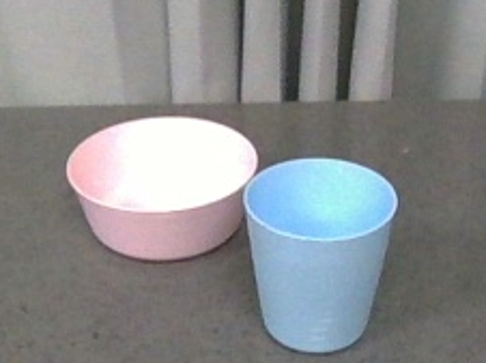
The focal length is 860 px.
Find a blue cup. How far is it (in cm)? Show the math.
Position in the image: (321, 215)
Edges: (321, 160), (321, 351)
Size in the image = 351 − 160 = 191 px
Real size ≈ 10.3 cm
Depth = focal length × real size / size in the image = 860 × 10.3 / 191 = 46.4 cm
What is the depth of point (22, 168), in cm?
62.6
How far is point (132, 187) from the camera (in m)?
0.590
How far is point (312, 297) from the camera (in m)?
0.429
